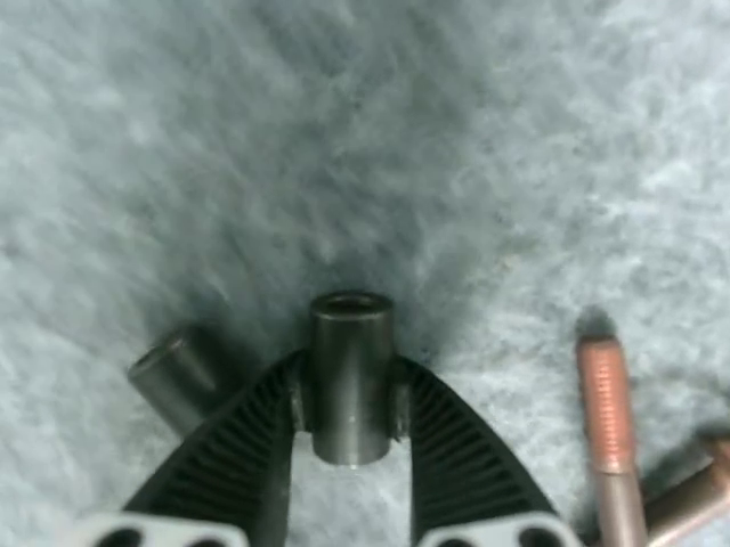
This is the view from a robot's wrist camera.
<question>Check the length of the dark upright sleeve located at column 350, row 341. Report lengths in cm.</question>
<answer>3.6</answer>
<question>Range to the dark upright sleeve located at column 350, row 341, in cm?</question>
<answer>10.0</answer>
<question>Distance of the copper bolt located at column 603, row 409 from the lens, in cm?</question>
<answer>11.1</answer>
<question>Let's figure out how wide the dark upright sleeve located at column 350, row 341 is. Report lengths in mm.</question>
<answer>19</answer>
